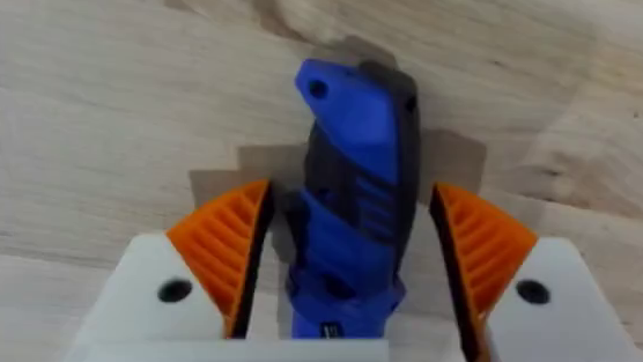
Query: Range to pixel x=98, y=319? [centimetres] Roughly is fine.
Result: Pixel x=98, y=319 sits about 11 cm away.
Query: Range to pixel x=554, y=91? [centimetres] Roughly is fine.
Result: Pixel x=554, y=91 sits about 18 cm away.
Query: Range to pixel x=246, y=36? [centimetres] Roughly is fine.
Result: Pixel x=246, y=36 sits about 17 cm away.
Query: Range to pixel x=474, y=164? [centimetres] Roughly is fine.
Result: Pixel x=474, y=164 sits about 19 cm away.
